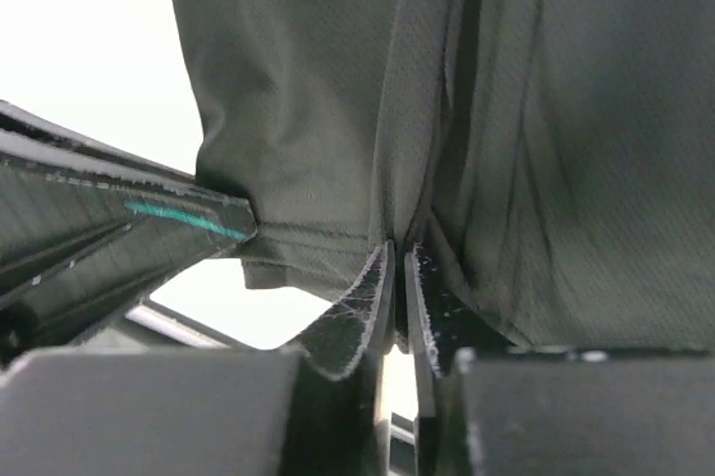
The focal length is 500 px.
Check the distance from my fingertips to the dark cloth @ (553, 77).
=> ~67 mm
